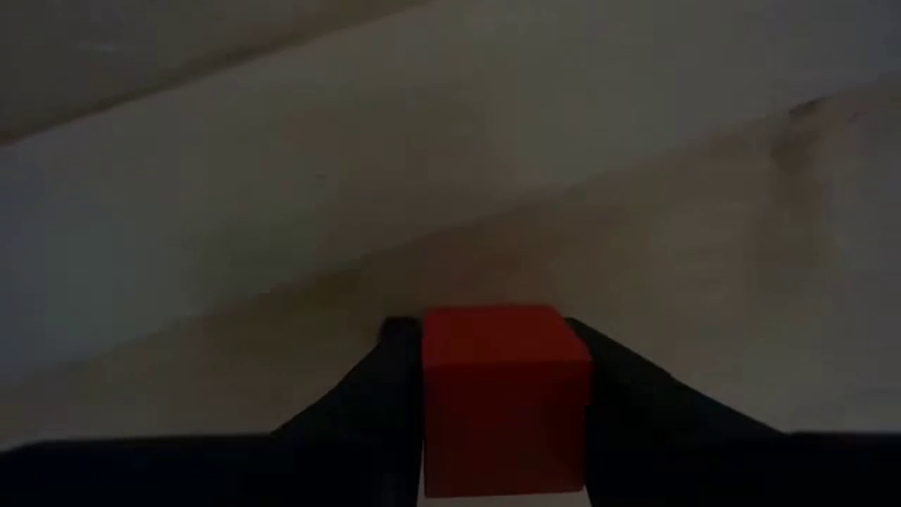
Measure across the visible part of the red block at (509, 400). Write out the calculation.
Real size ~ 2.9 cm
Opposite edges: (423, 402), (588, 399)
Size in the image = sqrt((588 - 423)**2 + (402 - 399)**2) = 165 px
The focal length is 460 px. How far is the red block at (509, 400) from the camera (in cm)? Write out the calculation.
Distance from the camera = focal length * real size / size in the image = 460 * 2.9 / 165 = 8.1 cm
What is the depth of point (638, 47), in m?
0.091
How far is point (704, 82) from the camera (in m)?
0.094
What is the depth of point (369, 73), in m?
0.089
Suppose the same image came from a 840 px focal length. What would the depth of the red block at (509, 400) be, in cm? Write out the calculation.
Distance from the camera = focal length * real size / size in the image = 840 * 2.9 / 165 = 14.8 cm
